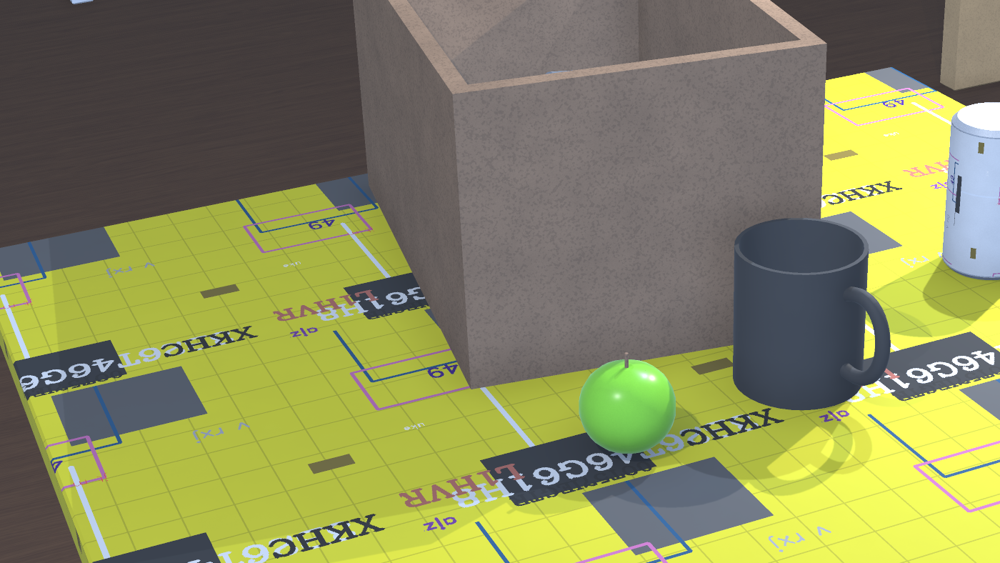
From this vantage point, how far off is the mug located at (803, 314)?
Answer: Around 1.20 meters
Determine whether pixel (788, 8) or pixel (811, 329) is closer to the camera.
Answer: Pixel (811, 329)
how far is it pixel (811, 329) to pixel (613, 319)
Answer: Around 0.15 meters
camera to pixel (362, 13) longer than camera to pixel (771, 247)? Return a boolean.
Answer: True
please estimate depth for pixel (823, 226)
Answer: Around 1.26 meters
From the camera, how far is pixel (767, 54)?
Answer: Around 1.23 meters
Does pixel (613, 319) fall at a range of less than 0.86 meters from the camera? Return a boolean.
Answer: False
